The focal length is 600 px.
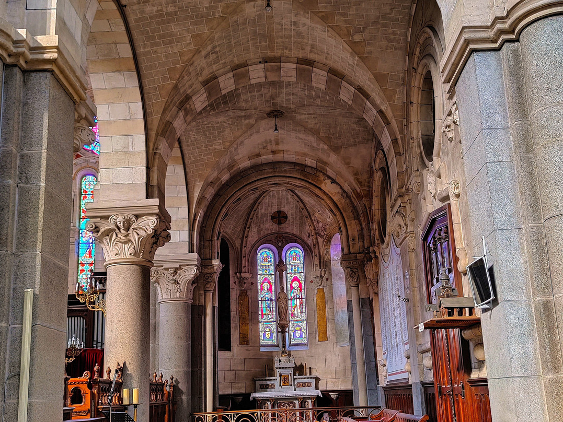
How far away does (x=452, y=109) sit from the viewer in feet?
21.4

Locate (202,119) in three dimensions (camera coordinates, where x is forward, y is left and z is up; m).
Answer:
(13.09, 1.73, 2.01)

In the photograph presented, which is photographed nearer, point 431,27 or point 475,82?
point 475,82

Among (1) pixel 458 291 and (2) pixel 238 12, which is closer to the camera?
(1) pixel 458 291

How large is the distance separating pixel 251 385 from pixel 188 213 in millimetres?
8181

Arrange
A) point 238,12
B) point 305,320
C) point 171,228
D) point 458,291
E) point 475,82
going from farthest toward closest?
point 305,320
point 171,228
point 238,12
point 458,291
point 475,82

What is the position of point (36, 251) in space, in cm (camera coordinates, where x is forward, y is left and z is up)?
(448, 183, -30)

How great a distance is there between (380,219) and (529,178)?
898 centimetres

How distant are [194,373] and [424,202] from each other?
7837 millimetres

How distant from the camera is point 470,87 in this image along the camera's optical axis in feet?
15.4

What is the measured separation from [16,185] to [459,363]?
4.76m

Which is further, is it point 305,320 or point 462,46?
point 305,320

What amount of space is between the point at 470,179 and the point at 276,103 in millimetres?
8886

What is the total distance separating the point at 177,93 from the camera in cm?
979

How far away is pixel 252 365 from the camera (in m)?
20.0

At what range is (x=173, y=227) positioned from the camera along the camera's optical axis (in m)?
13.4

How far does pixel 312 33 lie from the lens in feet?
32.9

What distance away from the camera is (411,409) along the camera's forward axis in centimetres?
1069

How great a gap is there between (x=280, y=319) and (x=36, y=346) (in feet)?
52.6

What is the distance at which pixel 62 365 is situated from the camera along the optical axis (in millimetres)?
4722

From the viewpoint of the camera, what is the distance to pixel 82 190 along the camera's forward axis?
17.9 metres

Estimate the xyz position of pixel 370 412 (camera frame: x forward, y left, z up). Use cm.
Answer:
(1363, -204, -459)

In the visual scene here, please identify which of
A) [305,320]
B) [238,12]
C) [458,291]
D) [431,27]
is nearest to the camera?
[458,291]
